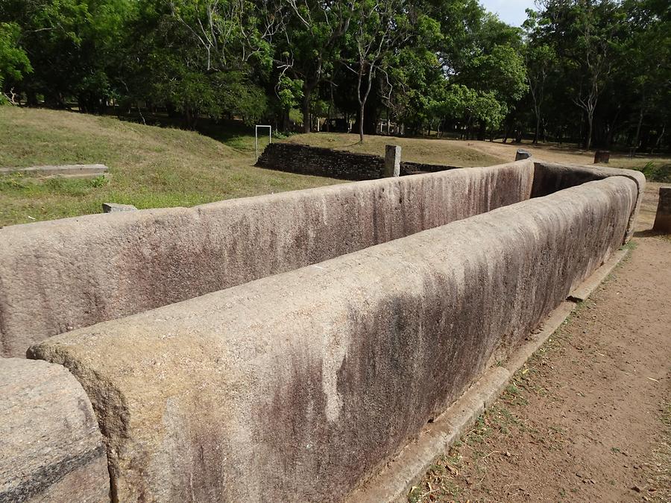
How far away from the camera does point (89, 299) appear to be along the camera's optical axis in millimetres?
2711

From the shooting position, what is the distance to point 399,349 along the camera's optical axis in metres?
2.08

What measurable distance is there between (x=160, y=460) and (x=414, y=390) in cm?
137

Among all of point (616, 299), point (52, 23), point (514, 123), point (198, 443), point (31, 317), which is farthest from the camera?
point (514, 123)

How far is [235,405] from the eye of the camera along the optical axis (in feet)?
4.61

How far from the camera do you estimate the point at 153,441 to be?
1.22 meters

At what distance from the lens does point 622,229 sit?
6.49 m

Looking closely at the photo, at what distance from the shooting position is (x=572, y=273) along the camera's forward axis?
14.9 feet

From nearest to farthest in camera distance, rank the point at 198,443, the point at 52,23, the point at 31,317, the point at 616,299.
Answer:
the point at 198,443 → the point at 31,317 → the point at 616,299 → the point at 52,23

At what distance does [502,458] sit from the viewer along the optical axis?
2602 millimetres

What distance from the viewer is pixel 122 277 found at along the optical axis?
2.87 metres

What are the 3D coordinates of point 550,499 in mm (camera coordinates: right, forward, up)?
(1095, 2354, -1264)

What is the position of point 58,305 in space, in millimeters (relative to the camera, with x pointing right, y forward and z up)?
(-1557, 2598, -302)

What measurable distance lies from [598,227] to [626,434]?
8.80 feet

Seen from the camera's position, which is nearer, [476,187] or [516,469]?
[516,469]

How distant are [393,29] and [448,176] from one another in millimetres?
22960

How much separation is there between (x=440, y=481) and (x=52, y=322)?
2.26 metres

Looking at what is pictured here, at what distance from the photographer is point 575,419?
3.01 m

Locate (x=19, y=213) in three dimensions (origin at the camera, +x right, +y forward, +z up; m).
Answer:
(-4.43, 6.48, 0.53)

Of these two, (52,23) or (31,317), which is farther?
(52,23)

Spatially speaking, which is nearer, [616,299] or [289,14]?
[616,299]

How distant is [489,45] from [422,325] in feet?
106

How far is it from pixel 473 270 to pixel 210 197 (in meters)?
7.25
